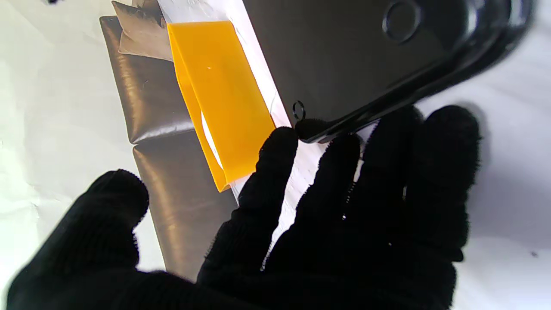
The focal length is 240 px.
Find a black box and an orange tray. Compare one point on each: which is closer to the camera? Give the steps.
Black box: at (344, 55), depth ≈ 12.2 cm
Orange tray: at (224, 108), depth ≈ 20.7 cm
Depths: 12.2 < 20.7
Answer: black box
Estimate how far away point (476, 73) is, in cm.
7.5
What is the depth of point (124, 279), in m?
0.059
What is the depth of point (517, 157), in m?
0.072
